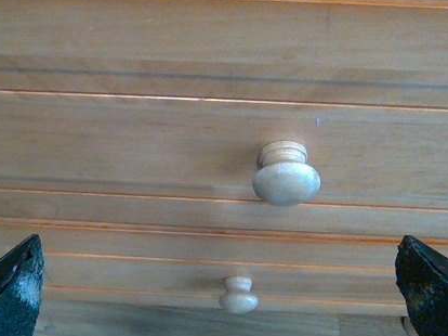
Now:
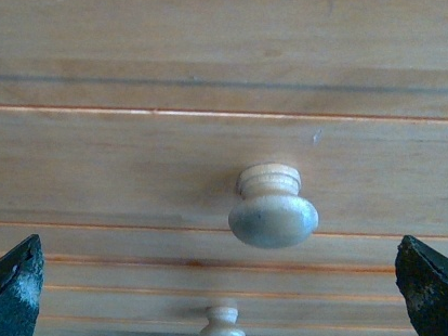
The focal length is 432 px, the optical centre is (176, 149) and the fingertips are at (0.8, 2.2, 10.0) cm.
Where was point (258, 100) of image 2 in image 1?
[277, 91]
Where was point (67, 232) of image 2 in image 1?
[118, 201]
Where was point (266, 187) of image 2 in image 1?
[281, 157]
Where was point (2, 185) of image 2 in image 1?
[77, 158]
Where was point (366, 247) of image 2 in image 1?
[360, 217]
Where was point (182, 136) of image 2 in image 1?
[220, 118]
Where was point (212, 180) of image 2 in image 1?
[239, 155]
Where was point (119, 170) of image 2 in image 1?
[169, 146]
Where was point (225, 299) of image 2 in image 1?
[241, 269]
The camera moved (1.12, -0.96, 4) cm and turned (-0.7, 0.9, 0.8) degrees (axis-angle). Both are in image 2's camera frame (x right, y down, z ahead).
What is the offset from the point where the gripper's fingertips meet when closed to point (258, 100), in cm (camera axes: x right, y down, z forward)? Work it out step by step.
Same point in image 1: (277, 91)
Lens distortion: small
With the camera's turn undone = (277, 91) rotated by (0.7, -0.9, -0.8) degrees = (269, 84)
Parallax in y = 84 - 100 = -16 px
Pixels from centre = 84 - 149 = -65 px
Depth = (focal length * move down - pixels from centre * move ahead) / parallax = (432 * (-0.96) - (-65) * 4) / (-16) = (-414.72 - (-260)) / (-16) = -154.72 / (-16) = 9.7 cm
Right of the camera = (x - centre x) * depth / focal length = (258 - 176) * 9.7 / 432 = 1.8 cm
Down from the camera = (y - centre y) * depth / focal length = (100 - 149) * 9.7 / 432 = -1.1 cm
From the fingertips = (right, down, depth) - fingertips = (1.8, -1.1, 9.7) - (0.8, 2.2, 10.0) = (1.0, -3.3, -0.3) cm
Would the fingertips close on that exact spot? no
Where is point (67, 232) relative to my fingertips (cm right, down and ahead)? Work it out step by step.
Same point in image 1: (118, 201)
Lens distortion: small
With the camera's turn undone = (118, 201) rotated by (0.7, -0.9, -0.8) degrees = (112, 197)
Parallax in x = 112 - 67 = 45 px
Pixels from centre = 112 - 176 = -64 px
Depth = (focal length * move right - pixels from centre * move ahead) / parallax = (432 * 1.12 - (-64) * 4) / 45 = (483.84 - (-256)) / 45 = 739.84 / 45 = 16.4 cm
Right of the camera = (x - centre x) * depth / focal length = (67 - 176) * 16.4 / 432 = -4.1 cm
Down from the camera = (y - centre y) * depth / focal length = (232 - 149) * 16.4 / 432 = 3.2 cm
From the fingertips = (right, down, depth) - fingertips = (-4.1, 3.2, 16.4) - (0.8, 2.2, 10.0) = (-4.9, 1.0, 6.4) cm
Would the fingertips close on that exact spot? no
